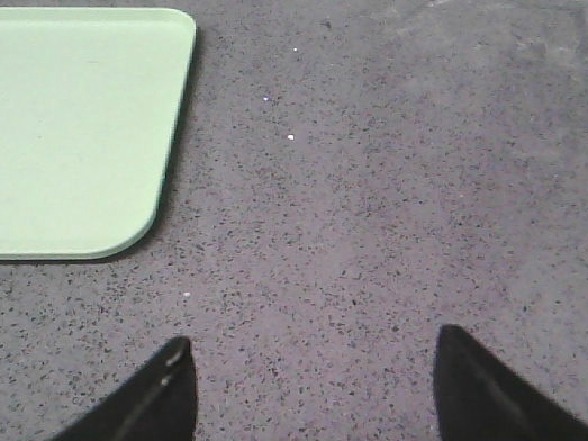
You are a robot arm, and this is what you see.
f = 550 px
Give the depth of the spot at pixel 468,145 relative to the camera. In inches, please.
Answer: approximately 15.3 inches
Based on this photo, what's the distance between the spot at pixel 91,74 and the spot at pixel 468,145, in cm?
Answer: approximately 29.4 centimetres
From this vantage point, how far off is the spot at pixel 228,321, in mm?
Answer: approximately 304 millimetres
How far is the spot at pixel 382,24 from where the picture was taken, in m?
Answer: approximately 0.493 metres
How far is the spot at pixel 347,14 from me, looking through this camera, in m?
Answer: approximately 0.506 metres
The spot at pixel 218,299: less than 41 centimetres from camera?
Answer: yes
